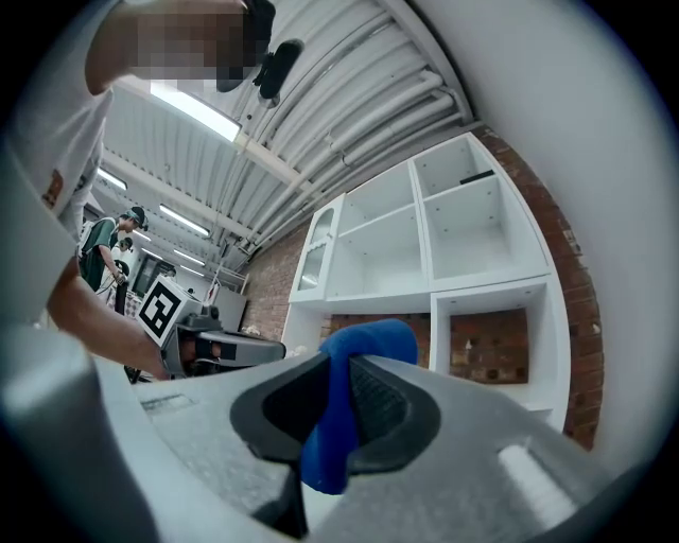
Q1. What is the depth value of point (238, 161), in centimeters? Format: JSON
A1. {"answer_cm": 162.4}

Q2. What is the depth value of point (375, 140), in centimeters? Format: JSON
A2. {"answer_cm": 104.7}

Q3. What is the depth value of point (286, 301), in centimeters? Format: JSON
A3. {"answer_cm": 157.8}

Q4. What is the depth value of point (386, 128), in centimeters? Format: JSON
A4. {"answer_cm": 95.7}

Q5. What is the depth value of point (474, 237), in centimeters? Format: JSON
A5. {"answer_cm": 53.4}

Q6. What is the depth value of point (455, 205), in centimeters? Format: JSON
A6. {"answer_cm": 46.7}

